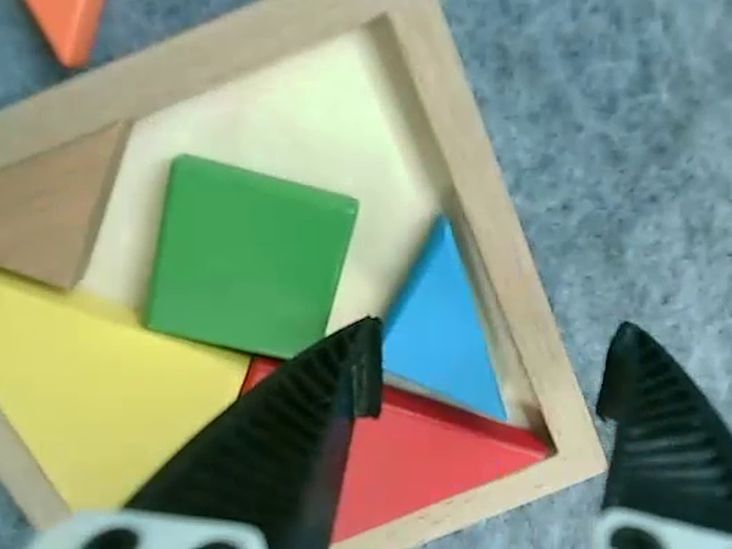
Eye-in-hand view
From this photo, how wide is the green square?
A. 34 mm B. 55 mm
A.
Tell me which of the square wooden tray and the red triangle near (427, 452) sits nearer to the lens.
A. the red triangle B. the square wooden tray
B.
